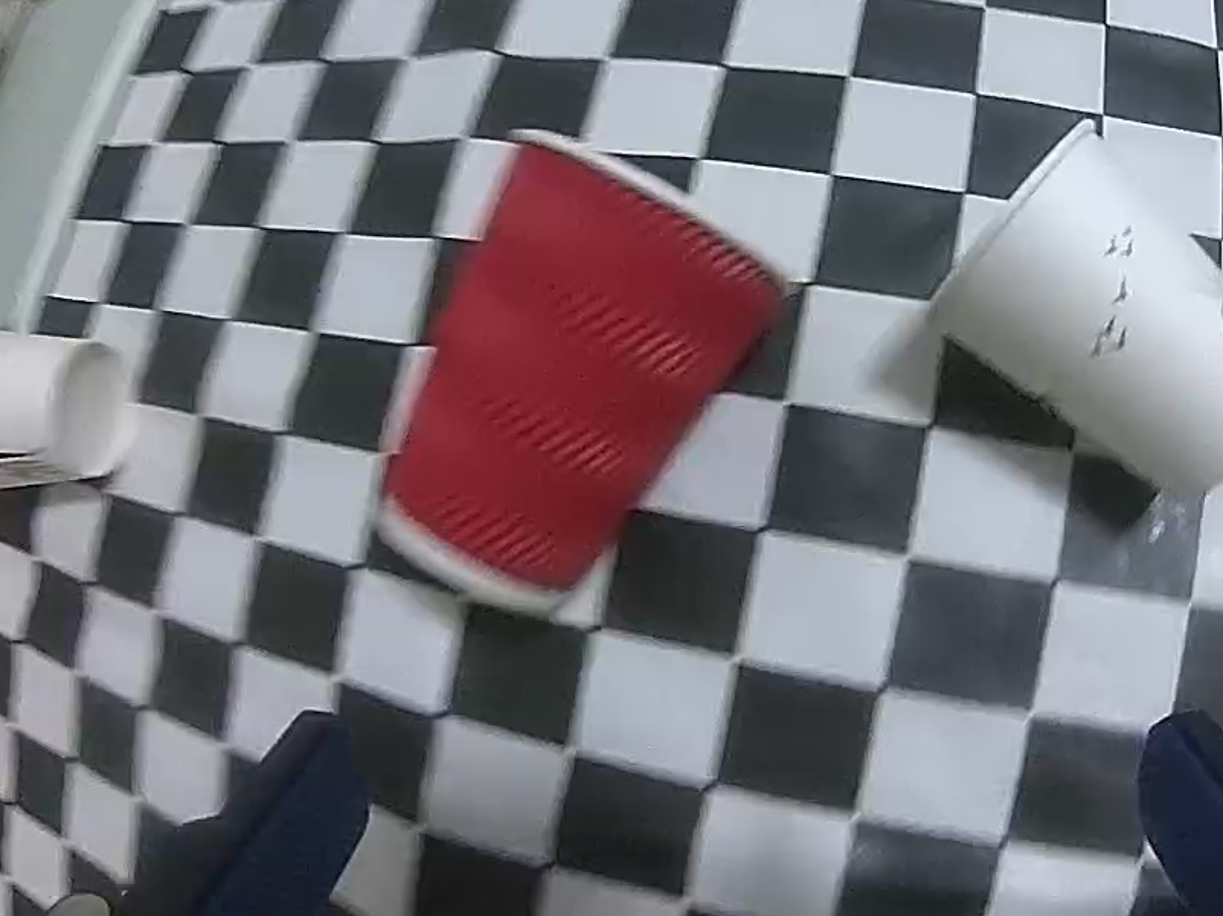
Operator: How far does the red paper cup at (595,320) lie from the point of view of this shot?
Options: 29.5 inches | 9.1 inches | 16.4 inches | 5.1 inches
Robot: 9.1 inches
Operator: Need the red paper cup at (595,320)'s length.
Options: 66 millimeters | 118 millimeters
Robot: 118 millimeters
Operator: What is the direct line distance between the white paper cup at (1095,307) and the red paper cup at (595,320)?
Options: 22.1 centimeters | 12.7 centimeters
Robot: 12.7 centimeters
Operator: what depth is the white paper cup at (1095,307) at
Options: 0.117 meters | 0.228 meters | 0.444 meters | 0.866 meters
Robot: 0.228 meters
